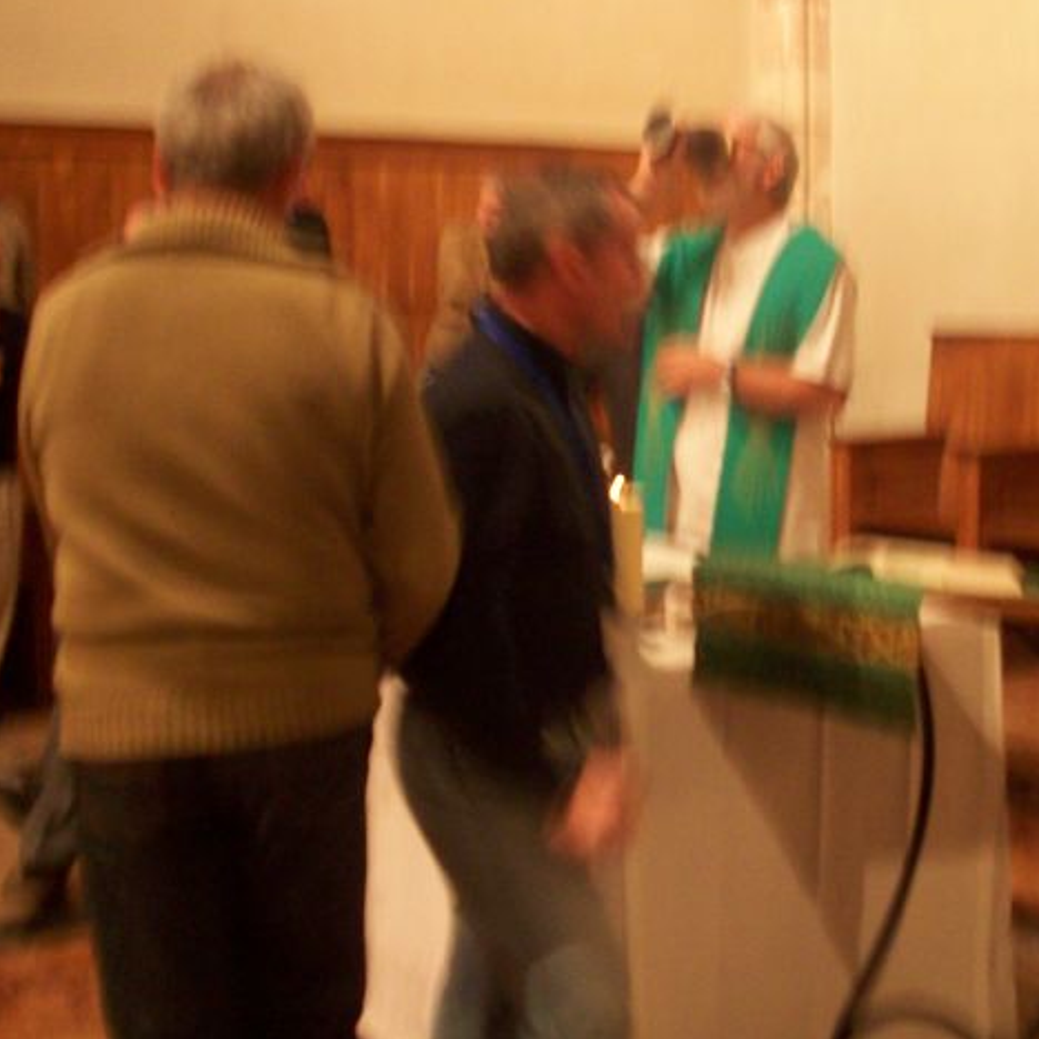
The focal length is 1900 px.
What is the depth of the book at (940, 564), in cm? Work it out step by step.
Edges: (834, 555), (1023, 578)
Real size ≈ 32.0 cm
Apparent size = sqrt((1023 - 834)^2 + (578 - 555)^2) = 190 px
Distance = focal length * real size / apparent size = 1900 * 32.0 / 190 = 320.0 cm
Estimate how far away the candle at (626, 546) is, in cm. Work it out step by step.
Edges: (624, 475), (632, 618)
Real size ≈ 24.9 cm
Apparent size = sqrt((632 - 624)^2 + (618 - 475)^2) = 143 px
Distance = focal length * real size / apparent size = 1900 * 24.9 / 143 = 330.8 cm
